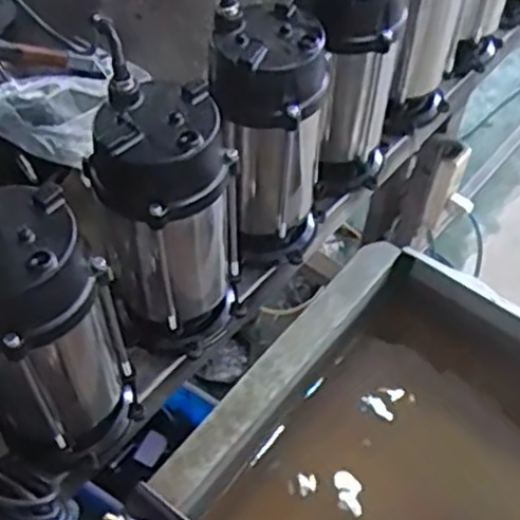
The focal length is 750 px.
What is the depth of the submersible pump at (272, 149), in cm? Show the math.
Opposite edges: (269, 4), (269, 264)
Real span: about 28.6 cm
Apparent span = 264 - 4 = 260 px
Depth = focal length * real span / apparent span = 750 * 28.6 / 260 = 82.5 cm
